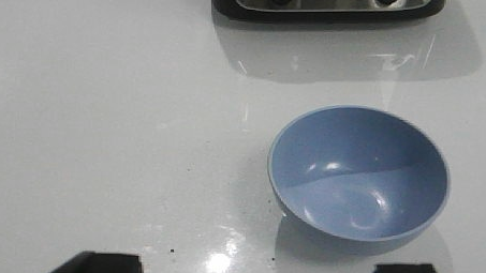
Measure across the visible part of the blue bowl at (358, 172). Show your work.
Physical size: about 13.5 cm
Edge pixels: (268, 154), (447, 193)
Size in the image = sqrt((447 - 268)^2 + (193 - 154)^2) = 183 px
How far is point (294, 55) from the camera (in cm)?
57.1
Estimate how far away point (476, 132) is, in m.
0.495
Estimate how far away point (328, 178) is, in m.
0.451
